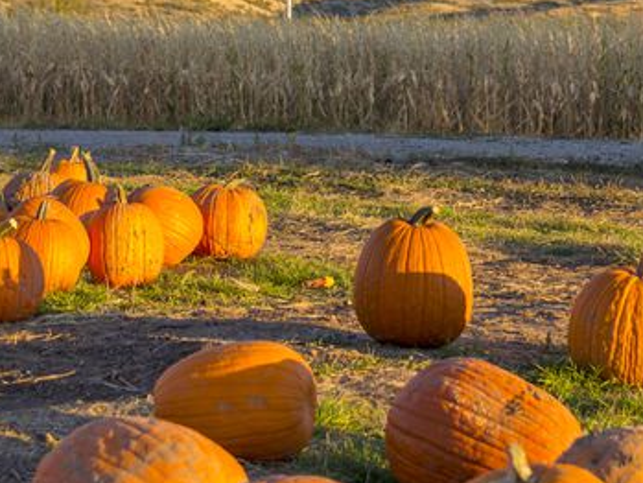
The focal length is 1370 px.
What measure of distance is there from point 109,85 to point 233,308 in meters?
14.3

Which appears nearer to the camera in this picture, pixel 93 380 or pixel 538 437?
pixel 538 437

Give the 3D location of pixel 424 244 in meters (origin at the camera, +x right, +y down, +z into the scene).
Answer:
(0.47, 0.01, 6.30)

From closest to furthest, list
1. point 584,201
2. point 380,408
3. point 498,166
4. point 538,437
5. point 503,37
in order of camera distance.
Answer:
point 538,437
point 380,408
point 584,201
point 498,166
point 503,37

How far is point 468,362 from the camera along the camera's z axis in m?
4.36

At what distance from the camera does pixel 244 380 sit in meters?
4.61

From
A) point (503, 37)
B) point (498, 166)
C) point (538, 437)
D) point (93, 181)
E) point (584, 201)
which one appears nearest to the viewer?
point (538, 437)

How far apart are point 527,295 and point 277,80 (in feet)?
42.0

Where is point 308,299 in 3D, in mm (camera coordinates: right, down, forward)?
(-67, 313, 7547)

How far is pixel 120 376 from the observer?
18.9 ft

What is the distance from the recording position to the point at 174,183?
41.3 ft

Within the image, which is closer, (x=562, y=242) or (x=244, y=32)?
(x=562, y=242)

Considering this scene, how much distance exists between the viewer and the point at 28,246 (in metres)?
6.82

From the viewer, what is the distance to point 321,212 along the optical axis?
10842 mm

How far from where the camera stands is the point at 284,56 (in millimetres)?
20309

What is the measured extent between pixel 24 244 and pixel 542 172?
27.2 ft

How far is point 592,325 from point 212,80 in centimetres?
1532

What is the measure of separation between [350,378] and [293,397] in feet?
4.29

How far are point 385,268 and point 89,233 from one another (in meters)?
1.97

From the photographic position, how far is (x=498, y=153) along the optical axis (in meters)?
16.1

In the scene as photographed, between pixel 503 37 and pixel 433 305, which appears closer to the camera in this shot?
pixel 433 305

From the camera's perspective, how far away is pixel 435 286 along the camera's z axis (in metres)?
6.23

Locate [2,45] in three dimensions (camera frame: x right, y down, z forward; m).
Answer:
(-4.92, -3.04, 21.39)
